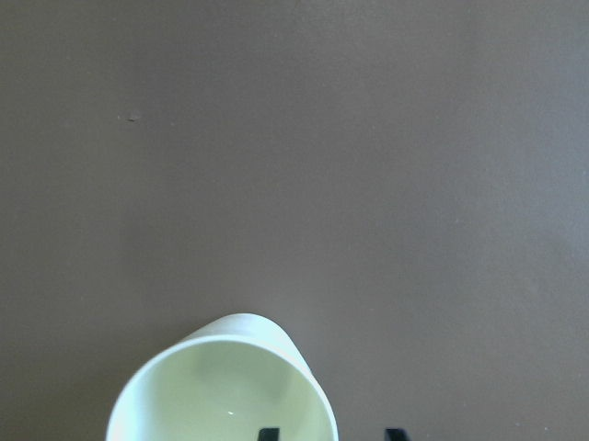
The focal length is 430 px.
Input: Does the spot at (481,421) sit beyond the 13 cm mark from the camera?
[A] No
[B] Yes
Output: B
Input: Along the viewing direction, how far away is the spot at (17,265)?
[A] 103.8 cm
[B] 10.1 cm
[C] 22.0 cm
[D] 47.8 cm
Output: C
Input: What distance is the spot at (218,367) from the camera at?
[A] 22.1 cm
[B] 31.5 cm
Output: A
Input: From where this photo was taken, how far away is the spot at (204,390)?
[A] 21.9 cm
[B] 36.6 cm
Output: A
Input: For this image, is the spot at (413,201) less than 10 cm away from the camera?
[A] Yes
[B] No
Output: B
